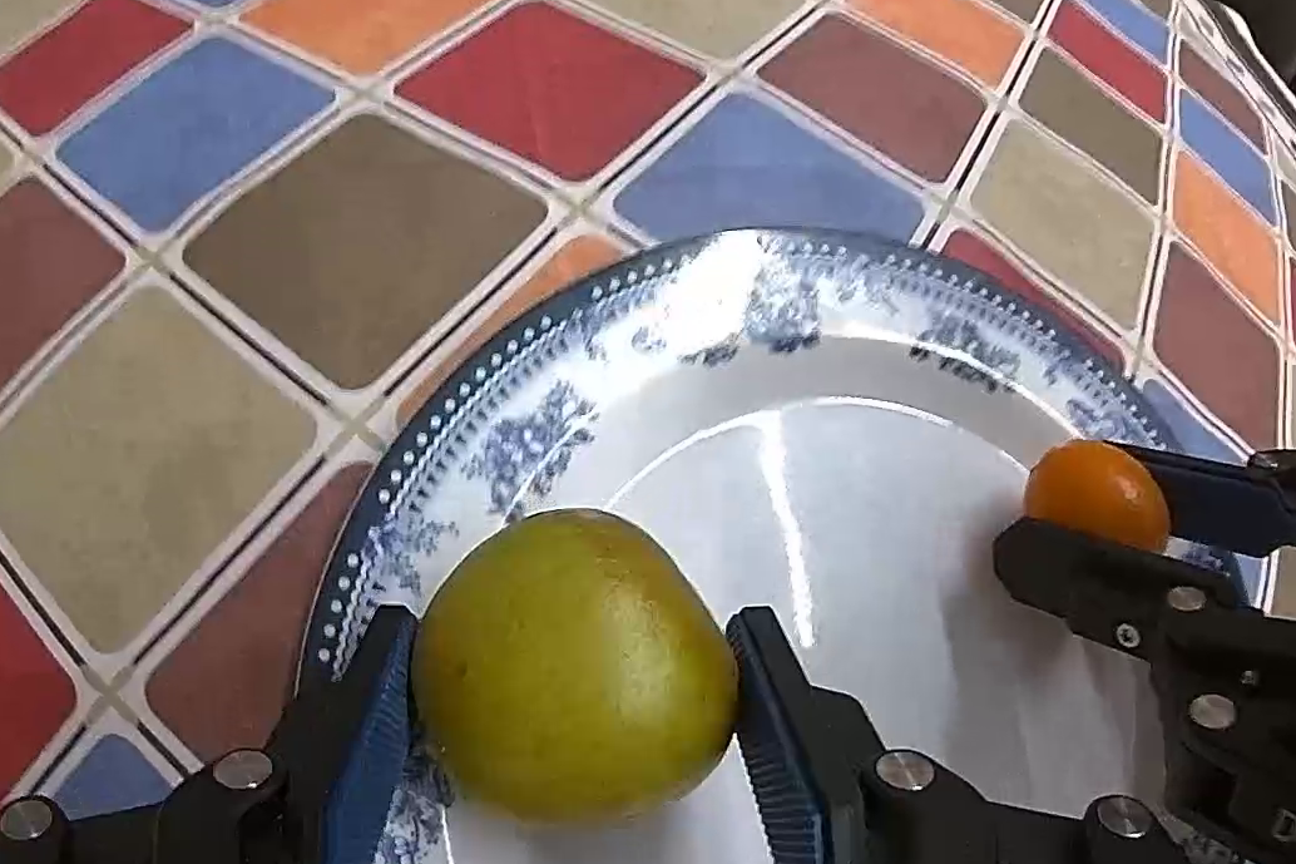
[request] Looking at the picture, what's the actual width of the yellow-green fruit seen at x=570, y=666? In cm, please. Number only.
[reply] 4.0
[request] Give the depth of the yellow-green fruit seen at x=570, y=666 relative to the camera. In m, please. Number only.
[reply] 0.089
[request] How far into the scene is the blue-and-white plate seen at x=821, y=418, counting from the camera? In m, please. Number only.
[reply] 0.159
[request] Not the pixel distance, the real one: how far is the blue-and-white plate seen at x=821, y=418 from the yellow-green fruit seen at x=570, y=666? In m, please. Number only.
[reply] 0.093
